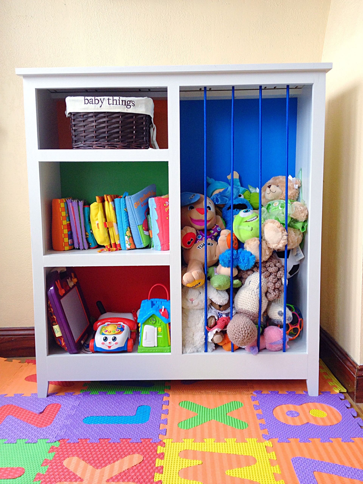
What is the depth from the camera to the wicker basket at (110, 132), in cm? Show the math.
Opposite edges: (71, 130), (150, 130)
Physical size across the line of sight ≈ 30.5 cm
Size in pixels = 150 - 71 = 79 px
Focal length ≈ 370 px
Distance from the camera = focal length * physical size / size in pixels = 370 * 30.5 / 79 = 142.8 cm
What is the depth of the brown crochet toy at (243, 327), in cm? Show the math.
Opposite edges: (241, 313), (241, 346)
Physical size across the line of sight ≈ 12.6 cm
Size in pixels = 346 - 313 = 33 px
Distance from the camera = focal length * physical size / size in pixels = 370 * 12.6 / 33 = 141.3 cm
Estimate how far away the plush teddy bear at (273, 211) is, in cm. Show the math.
Opposite edges: (290, 175), (265, 260)
Physical size across the line of sight ≈ 35.4 cm
Size in pixels = sqrt((290 - 265)^2 + (260 - 175)^2) = 89 px
Distance from the camera = focal length * physical size / size in pixels = 370 * 35.4 / 89 = 147.2 cm
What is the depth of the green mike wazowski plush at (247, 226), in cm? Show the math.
Opposite edges: (244, 209), (244, 242)
Physical size across the line of sight ≈ 13.3 cm
Size in pixels = 242 - 209 = 33 px
Distance from the camera = focal length * physical size / size in pixels = 370 * 13.3 / 33 = 149.1 cm
